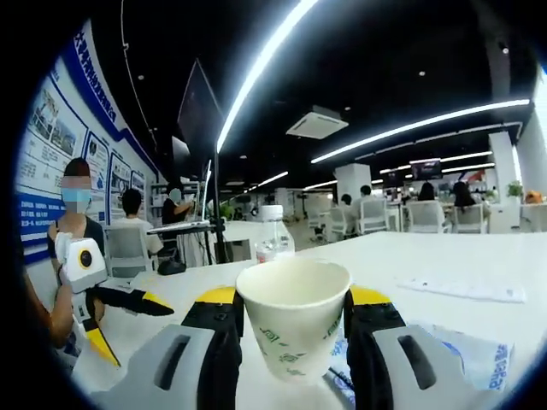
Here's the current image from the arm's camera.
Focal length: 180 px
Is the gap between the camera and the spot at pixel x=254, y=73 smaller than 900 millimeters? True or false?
False

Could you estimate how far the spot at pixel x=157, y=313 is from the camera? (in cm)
15.4 centimeters, roughly.

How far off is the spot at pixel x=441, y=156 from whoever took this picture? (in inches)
About 156.3 inches.

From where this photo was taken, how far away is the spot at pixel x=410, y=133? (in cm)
About 401.2 centimeters from the camera.

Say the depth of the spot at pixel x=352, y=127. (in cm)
Around 384.6 centimeters.

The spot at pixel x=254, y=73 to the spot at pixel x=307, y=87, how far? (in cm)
Best guess: 110.7 centimeters.

